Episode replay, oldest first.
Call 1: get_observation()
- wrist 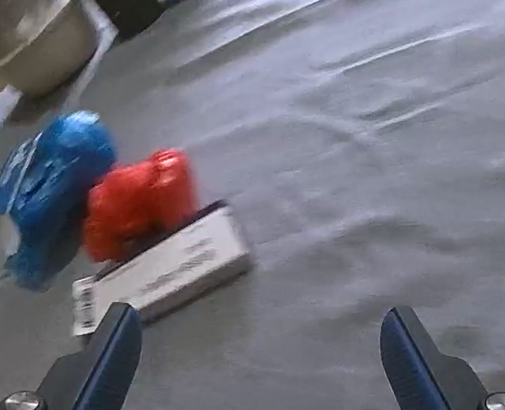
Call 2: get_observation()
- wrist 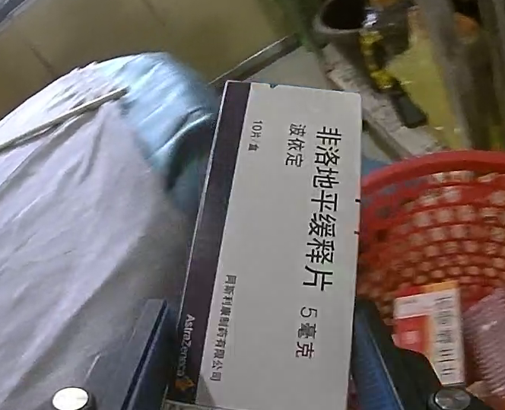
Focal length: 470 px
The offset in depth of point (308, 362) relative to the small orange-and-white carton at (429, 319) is -7.7 in.
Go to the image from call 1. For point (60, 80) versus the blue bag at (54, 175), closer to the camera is the blue bag at (54, 175).
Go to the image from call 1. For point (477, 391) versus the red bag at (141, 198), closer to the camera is point (477, 391).
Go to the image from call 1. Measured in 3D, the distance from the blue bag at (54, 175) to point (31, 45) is 10.3 in.
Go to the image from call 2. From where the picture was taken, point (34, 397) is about 9.6 in away.
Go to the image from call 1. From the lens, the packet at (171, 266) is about 10.5 in away.
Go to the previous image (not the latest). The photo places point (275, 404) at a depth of 8.1 in.
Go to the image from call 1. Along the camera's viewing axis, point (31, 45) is 19.2 in out.
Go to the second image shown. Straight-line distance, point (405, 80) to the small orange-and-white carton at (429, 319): 15.6 in.
